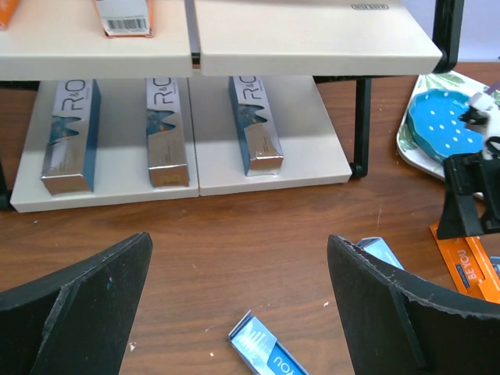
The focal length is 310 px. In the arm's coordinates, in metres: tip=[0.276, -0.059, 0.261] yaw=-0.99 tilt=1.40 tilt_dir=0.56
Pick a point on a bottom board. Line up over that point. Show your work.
Bottom board: pixel (315, 160)
Where the gripper would land: (222, 322)
Offset right in the picture: about 0.128 m
Offset up in the picture: about 0.226 m
Picture right, in the arm's axes = (cos(yaw), sin(yaw)) = (cos(-0.99), sin(-0.99)) = (0.549, -0.836)
Picture up, in the arm's axes = (-sin(yaw), cos(yaw)) = (0.836, 0.549)
Move = offset right * picture right + offset up * picture up = 0.128 * (0.549, -0.836) + 0.226 * (0.836, 0.549) = (0.259, 0.017) m
Goal = tip + move = (0.276, -0.059) + (0.259, 0.017) = (0.535, -0.042) m
Distance to move = sqrt(0.259^2 + 0.017^2) = 0.260 m
Lined up already (within 0.02 m)? 0.260 >= 0.02, so no
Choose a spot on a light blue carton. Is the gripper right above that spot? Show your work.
Light blue carton: pixel (259, 348)
Where the gripper would land: (222, 322)
Offset right in the picture: about 0.041 m
Offset up in the picture: about -0.029 m
Picture right, in the arm's axes = (cos(yaw), sin(yaw)) = (cos(-0.99), sin(-0.99)) = (0.549, -0.836)
Picture up, in the arm's axes = (-sin(yaw), cos(yaw)) = (0.836, 0.549)
Move = offset right * picture right + offset up * picture up = 0.041 * (0.549, -0.836) + (-0.029) * (0.836, 0.549) = (-0.002, -0.050) m
Goal = tip + move = (0.276, -0.059) + (-0.002, -0.050) = (0.274, -0.109) m
Distance to move = sqrt((-0.002)^2 + (-0.050)^2) = 0.050 m
Lined up (within 0.02 m)? 0.050 >= 0.02, so no
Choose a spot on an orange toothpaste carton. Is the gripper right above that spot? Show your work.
Orange toothpaste carton: pixel (123, 17)
Where the gripper would land: (222, 322)
Offset right in the picture: about -0.089 m
Offset up in the picture: about 0.170 m
Picture right, in the arm's axes = (cos(yaw), sin(yaw)) = (cos(-0.99), sin(-0.99)) = (0.549, -0.836)
Picture up, in the arm's axes = (-sin(yaw), cos(yaw)) = (0.836, 0.549)
Move = offset right * picture right + offset up * picture up = -0.089 * (0.549, -0.836) + 0.170 * (0.836, 0.549) = (0.093, 0.168) m
Goal = tip + move = (0.276, -0.059) + (0.093, 0.168) = (0.369, 0.109) m
Distance to move = sqrt(0.093^2 + 0.168^2) = 0.192 m
Lined up (within 0.02 m)? 0.192 >= 0.02, so no
